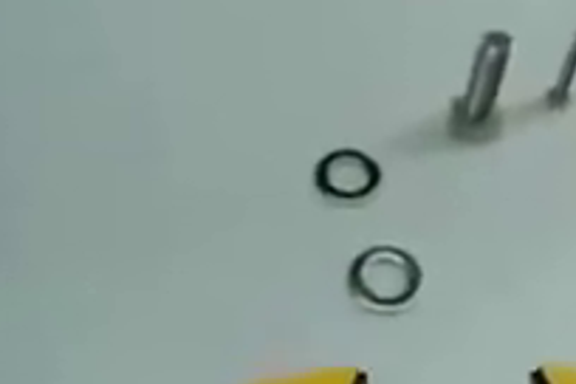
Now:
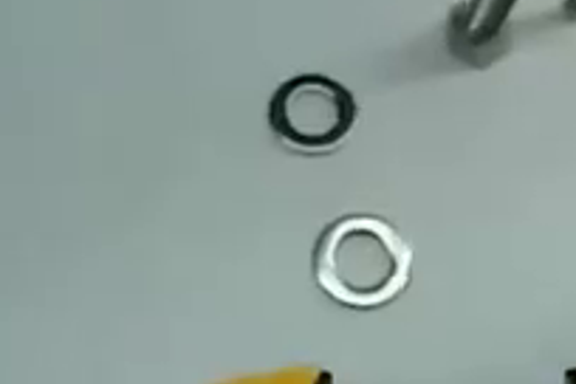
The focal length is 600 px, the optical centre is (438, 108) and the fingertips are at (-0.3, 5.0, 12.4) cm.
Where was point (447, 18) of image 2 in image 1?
[450, 106]
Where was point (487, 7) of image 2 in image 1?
[478, 94]
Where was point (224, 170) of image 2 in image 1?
[267, 221]
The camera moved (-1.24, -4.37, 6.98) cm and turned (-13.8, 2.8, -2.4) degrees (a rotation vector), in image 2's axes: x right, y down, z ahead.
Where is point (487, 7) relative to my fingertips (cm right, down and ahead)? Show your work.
Same point in image 1: (478, 94)
Lens distortion: small
Without the rotation = (478, 94) rotated by (13.8, -2.8, 2.4) degrees = (453, -53)
Shift in y = -53 - 7 = -60 px
Pixels from centre = -53 - 108 = -161 px
Depth = (focal length · move down - pixels from centre · move ahead) / shift = (600 · (-4.37) - (-161) · 6.98) / (-60) = (-2622 - (-1123.78)) / (-60) = -1498.22 / (-60) = 25.0 cm
Right of the camera = (x - centre x) · depth / focal length = (487 - 438) · 25.0 / 600 = 2.0 cm
Down from the camera = (y - centre y) · depth / focal length = (7 - 108) · 25.0 / 600 = -4.2 cm
Offset = (right, down, depth) - fingertips = (2.0, -4.2, 25.0) - (-0.3, 5.0, 12.4) = (2.3, -9.2, 12.6) cm
Between the fingers? no
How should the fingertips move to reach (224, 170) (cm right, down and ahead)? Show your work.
Same point in image 1: (267, 221)
Lens distortion: small
Without the rotation = (267, 221) rotated by (13.8, -2.8, 2.4) degrees = (236, 68)
Shift in y = 68 - 170 = -102 px
Pixels from centre = 68 - 108 = -40 px
Depth = (focal length · move down - pixels from centre · move ahead) / shift = (600 · (-4.37) - (-40) · 6.98) / (-102) = (-2622 - (-279.2)) / (-102) = -2342.8 / (-102) = 23.0 cm
Right of the camera ≈ -8.6 cm
Down from the camera ≈ 2.5 cm
Offset = (right, down, depth) - fingertips = (-8.6, 2.5, 23.0) - (-0.3, 5.0, 12.4) = (-8.3, -2.5, 10.6) cm
Between the fingers? no
